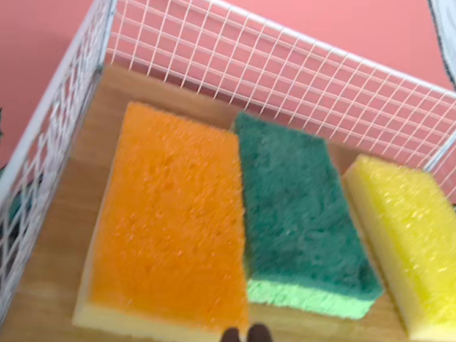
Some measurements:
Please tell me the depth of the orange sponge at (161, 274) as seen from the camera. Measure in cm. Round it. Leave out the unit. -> 17
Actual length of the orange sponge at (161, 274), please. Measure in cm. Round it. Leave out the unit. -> 11
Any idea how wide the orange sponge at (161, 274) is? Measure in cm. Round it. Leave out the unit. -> 7
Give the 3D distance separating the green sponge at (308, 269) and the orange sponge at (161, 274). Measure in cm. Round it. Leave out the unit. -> 7
